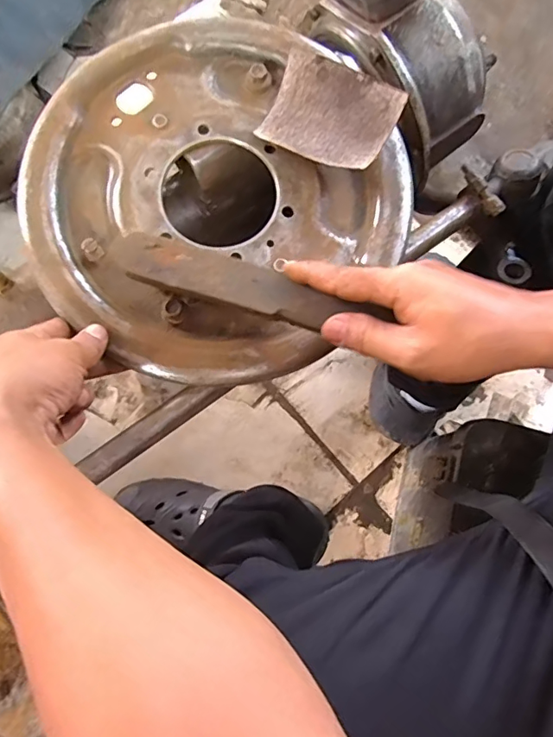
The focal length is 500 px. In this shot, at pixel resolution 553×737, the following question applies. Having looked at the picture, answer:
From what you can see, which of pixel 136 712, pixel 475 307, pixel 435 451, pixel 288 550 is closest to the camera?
pixel 136 712

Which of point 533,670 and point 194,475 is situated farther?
point 194,475

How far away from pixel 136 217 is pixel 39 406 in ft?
0.602

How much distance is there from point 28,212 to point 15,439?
8.50 inches

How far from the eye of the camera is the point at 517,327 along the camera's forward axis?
27.0cm

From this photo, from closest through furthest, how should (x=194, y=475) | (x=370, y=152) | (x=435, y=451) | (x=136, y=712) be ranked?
(x=136, y=712) < (x=370, y=152) < (x=435, y=451) < (x=194, y=475)

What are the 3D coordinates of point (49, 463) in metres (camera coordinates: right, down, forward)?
(-0.109, 0.046, 0.239)

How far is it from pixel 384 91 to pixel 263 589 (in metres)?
0.365

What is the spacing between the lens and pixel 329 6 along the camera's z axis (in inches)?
16.92

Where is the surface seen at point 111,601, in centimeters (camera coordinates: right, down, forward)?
(-6.4, 9.0, 19.4)

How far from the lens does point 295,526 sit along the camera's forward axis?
537 millimetres

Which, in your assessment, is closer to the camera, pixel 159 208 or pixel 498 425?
pixel 159 208

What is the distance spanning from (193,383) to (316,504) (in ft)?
1.277

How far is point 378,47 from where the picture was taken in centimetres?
39.9

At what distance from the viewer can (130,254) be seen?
0.342 m

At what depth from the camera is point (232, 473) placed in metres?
0.699

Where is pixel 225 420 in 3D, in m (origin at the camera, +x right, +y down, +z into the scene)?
(-0.073, 0.075, 0.715)

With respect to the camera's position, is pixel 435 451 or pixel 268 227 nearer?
pixel 268 227

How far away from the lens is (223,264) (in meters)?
0.336

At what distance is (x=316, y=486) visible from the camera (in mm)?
701

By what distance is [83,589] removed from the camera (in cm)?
19.7

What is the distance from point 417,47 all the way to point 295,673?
0.459 metres

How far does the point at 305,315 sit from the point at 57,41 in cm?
72.6
